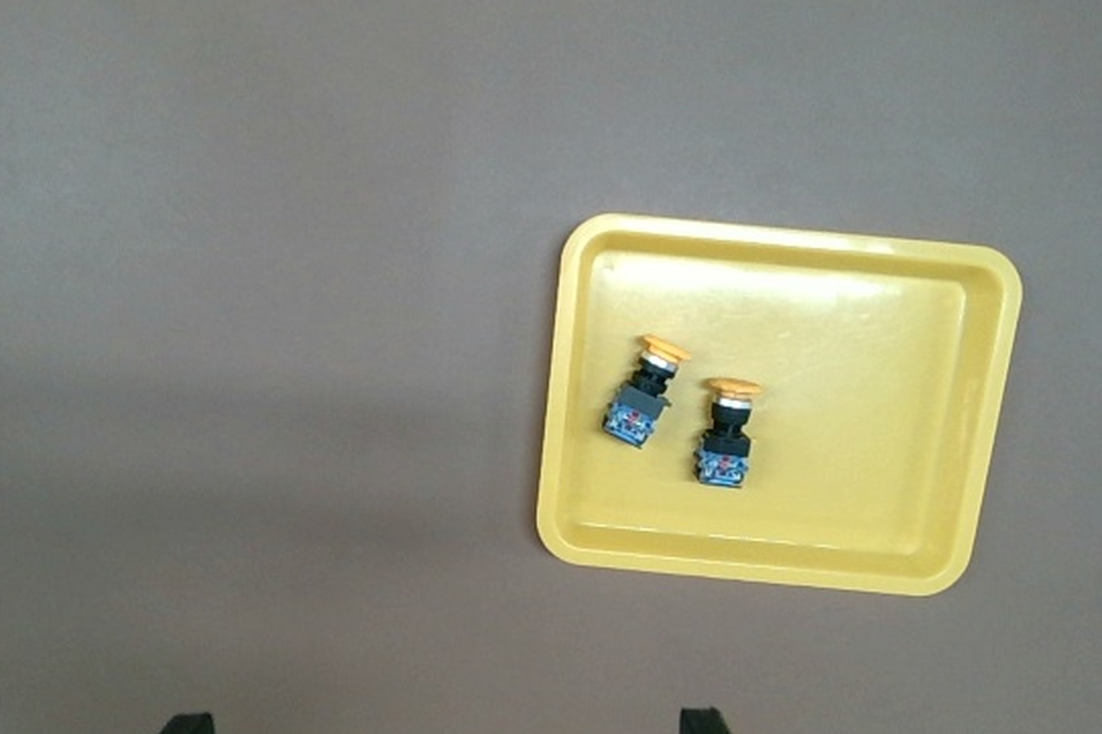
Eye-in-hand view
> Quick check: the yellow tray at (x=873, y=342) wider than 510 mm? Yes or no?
No
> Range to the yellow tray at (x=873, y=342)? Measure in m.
0.597 m
